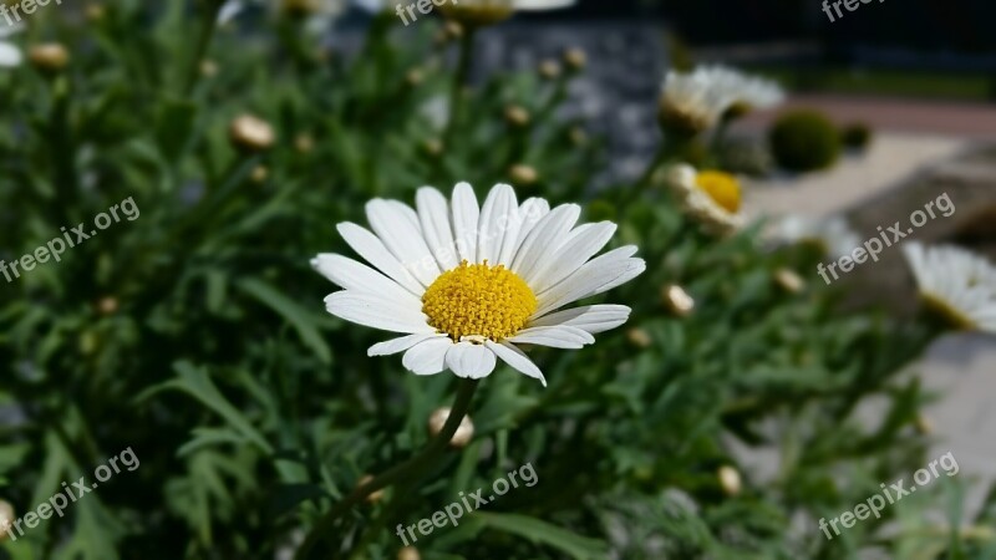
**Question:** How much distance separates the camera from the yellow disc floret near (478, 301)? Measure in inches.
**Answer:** 7.0 inches

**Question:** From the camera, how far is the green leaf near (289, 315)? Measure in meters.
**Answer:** 0.237 meters

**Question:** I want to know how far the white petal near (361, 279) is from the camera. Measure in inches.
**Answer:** 7.0 inches

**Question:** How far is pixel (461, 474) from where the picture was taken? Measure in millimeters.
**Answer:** 208 millimeters

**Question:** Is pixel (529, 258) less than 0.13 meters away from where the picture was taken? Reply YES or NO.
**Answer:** NO

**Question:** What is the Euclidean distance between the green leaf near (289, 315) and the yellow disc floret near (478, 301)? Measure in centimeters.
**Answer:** 6.6 centimeters

